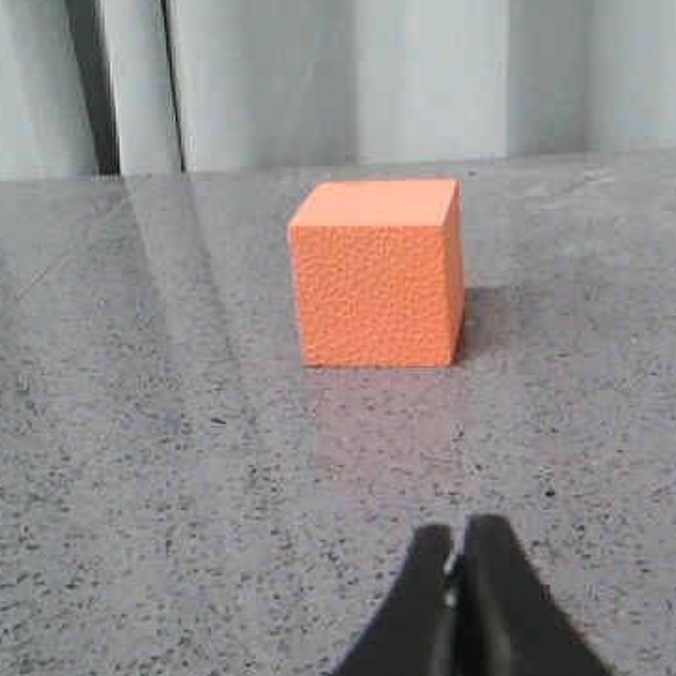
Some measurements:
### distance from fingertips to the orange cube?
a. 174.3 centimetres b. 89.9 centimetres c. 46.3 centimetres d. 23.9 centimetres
d

